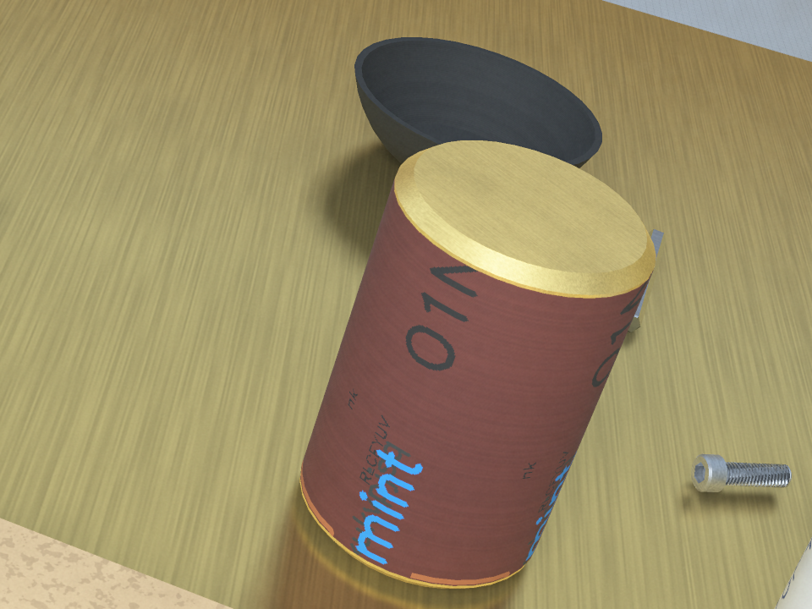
Query: Distance, the bolt @ 736,474 to the bowl @ 468,101, in centimeters? Reply in plain English.
Result: The direct distance between the bolt @ 736,474 and the bowl @ 468,101 works out to 23.9 cm.
Query: Give me the depth of the bolt @ 736,474. I need it in centimeters. Reply in plain English.
Result: The bolt @ 736,474 appears at a camera distance of 59.8 cm.
Query: Depth-wise, the can @ 472,361 or the bowl @ 468,101: which comes first? Reply in plain English.
Result: Depth-wise, of the can @ 472,361 and the bowl @ 468,101, the nearer is the can.
Query: Give me the range from the camera to the point at 280,126. I need it in centimeters. Reply in plain English.
Result: The picture puts the point at 280,126 at a depth of 73.1 cm.
